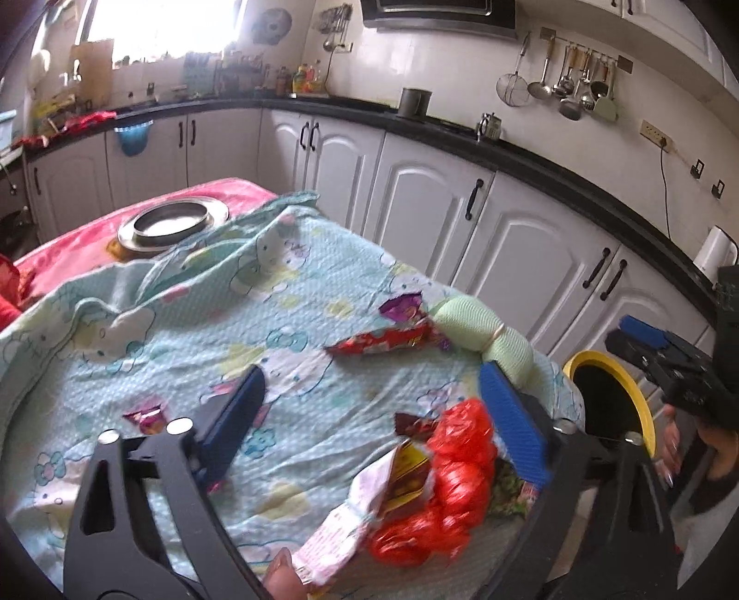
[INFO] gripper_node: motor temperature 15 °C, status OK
Query: I'd like to know which is nearer the camera: the purple wrapper @ 404,307 or the small wrapper @ 146,416.
Result: The small wrapper.
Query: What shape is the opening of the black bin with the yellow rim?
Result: Round
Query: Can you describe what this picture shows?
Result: Gripper jaws reach over a table covered with a cartoon-print cloth and scattered with wrappers, in a kitchen with pale cabinets and a dark countertop.
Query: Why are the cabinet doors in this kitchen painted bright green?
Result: They aren't; they're white.
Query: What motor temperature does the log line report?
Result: 15 °C
Query: Between the metal dish @ 171,224 and the light blue cartoon cloth @ 194,323, what's closest to the camera?
Result: The light blue cartoon cloth.
